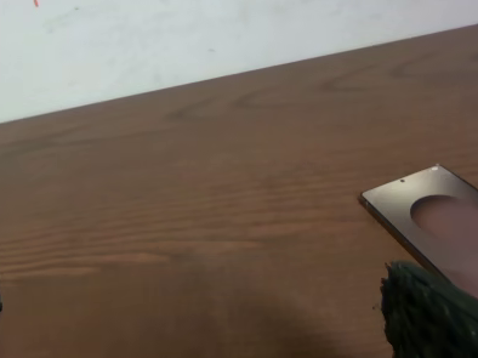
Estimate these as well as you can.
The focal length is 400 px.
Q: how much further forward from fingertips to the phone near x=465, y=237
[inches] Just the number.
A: 5.7
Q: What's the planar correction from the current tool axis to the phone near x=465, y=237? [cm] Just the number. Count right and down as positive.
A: (19.6, 10.3)
